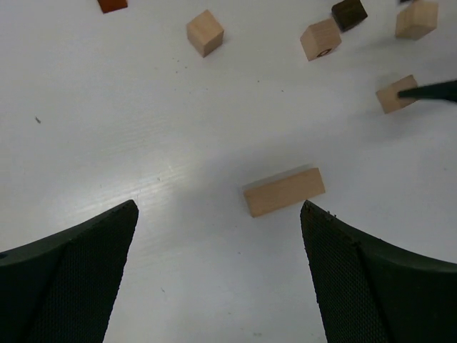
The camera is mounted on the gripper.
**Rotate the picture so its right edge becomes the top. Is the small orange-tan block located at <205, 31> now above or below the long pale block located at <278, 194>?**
Below

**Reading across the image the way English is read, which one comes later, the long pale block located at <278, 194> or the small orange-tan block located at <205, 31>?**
The long pale block

